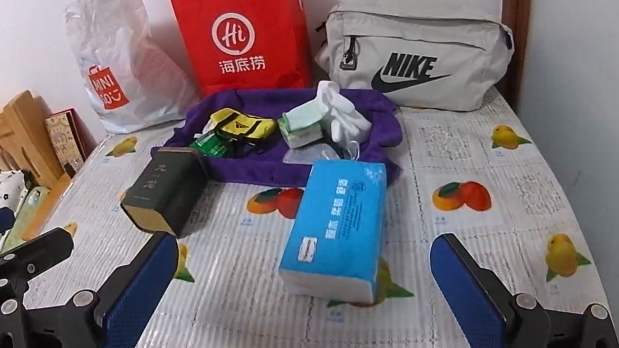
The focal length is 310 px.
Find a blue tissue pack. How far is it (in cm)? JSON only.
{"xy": [329, 259], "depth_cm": 26.2}
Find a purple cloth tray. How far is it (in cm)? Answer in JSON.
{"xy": [261, 165], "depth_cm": 41.6}
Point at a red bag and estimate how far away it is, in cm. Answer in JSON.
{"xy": [242, 22], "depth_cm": 50.9}
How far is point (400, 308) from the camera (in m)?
0.262
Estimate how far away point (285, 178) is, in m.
0.416
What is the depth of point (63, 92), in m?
0.751
